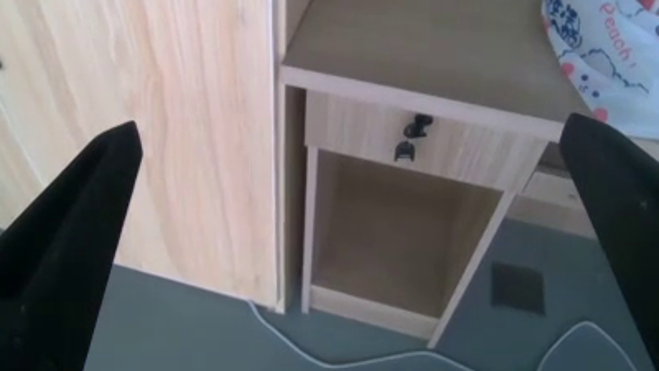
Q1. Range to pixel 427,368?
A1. 106.8 cm

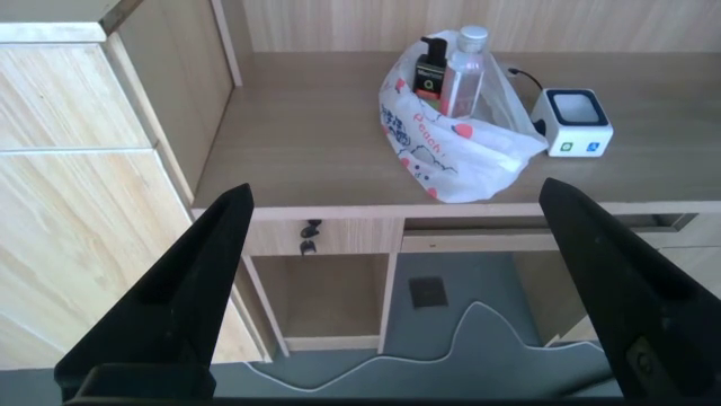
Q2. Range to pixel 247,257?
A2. 64.6 cm

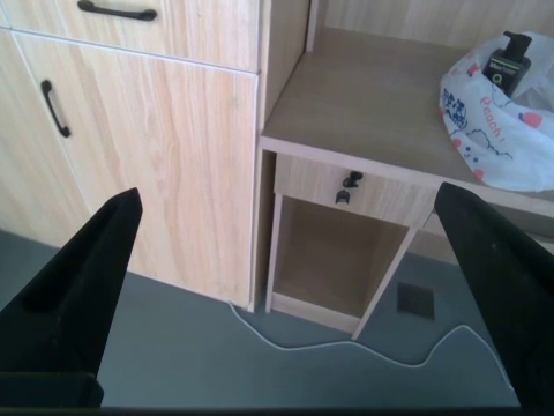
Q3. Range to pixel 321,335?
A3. 108.3 cm

